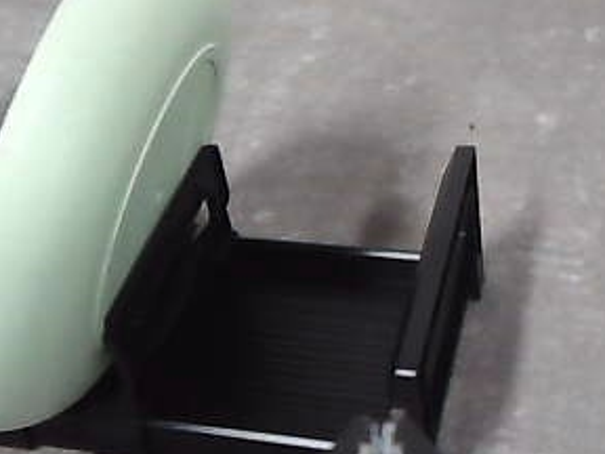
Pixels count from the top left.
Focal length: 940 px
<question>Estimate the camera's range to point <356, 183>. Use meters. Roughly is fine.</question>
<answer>Depth: 0.49 meters.</answer>
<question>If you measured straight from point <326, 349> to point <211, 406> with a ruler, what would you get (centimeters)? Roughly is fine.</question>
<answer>I'd say 5 centimeters.</answer>
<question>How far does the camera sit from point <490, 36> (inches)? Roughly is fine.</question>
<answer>Roughly 22 inches.</answer>
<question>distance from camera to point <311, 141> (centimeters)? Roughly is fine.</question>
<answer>Close to 52 centimeters.</answer>
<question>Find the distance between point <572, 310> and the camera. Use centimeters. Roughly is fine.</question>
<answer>Estimated at 40 centimeters.</answer>
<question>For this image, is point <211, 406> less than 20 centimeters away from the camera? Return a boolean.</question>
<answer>false</answer>
